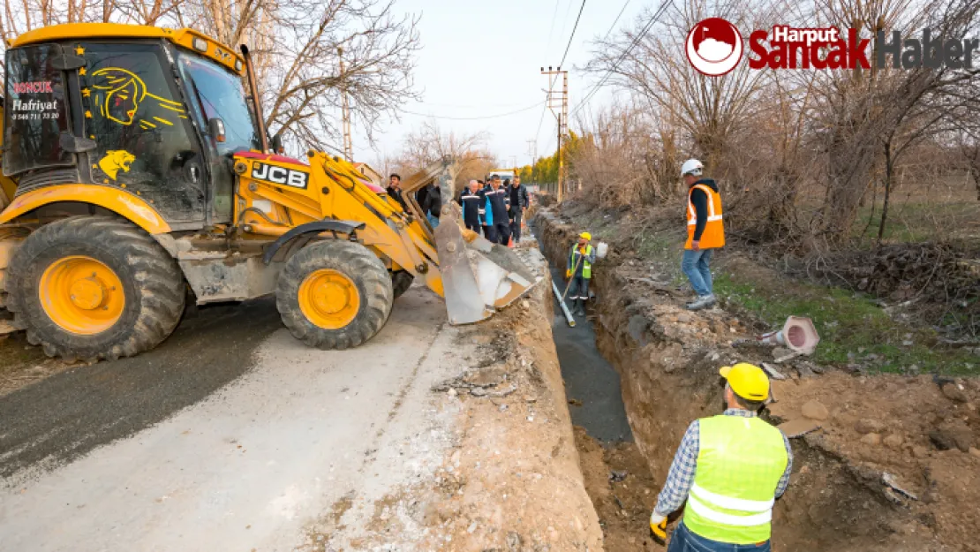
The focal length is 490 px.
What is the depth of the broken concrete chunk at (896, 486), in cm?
304.9
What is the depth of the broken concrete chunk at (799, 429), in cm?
369.5
